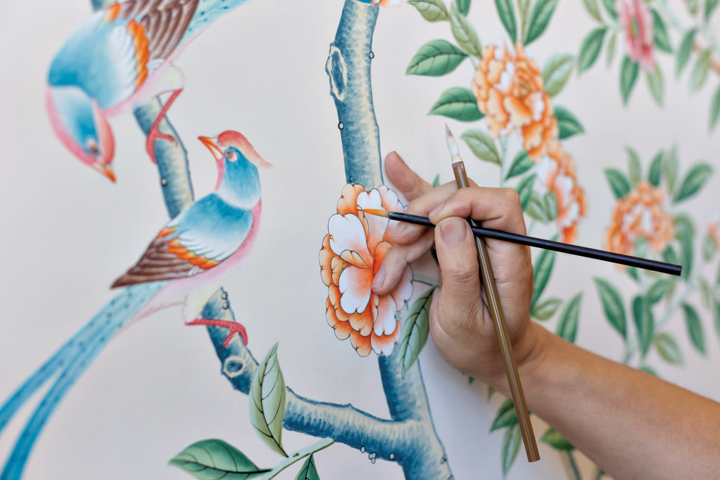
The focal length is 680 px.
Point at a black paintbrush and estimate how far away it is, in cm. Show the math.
Location: (544, 243)
Endpoints: (363, 211), (680, 271)
Apparent span = √((680 - 363)² + (271 - 211)²) = 323 px
Physical span ≈ 18.0 cm
Depth = focal length · physical span / apparent span = 680 · 18.0 / 323 = 37.9 cm
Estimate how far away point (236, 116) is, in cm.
35.4
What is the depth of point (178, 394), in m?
0.329
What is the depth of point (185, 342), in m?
0.332
